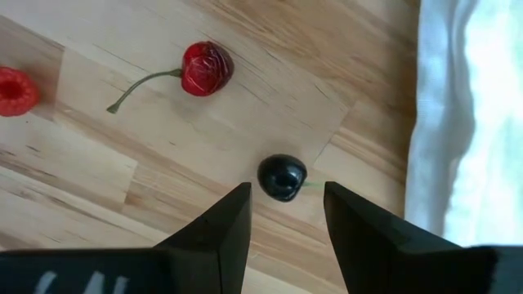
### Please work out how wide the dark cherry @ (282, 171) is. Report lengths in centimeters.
Close to 2 cm.

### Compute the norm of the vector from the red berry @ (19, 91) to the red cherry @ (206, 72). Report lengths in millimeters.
Around 91 mm.

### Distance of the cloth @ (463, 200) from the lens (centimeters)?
The camera is 13 cm from the cloth @ (463, 200).

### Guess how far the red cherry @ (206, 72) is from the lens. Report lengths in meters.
Roughly 0.11 m from the viewpoint.

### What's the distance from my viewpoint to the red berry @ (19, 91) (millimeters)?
It's about 123 mm away.

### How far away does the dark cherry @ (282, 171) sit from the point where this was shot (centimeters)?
It's roughly 13 cm from the lens.

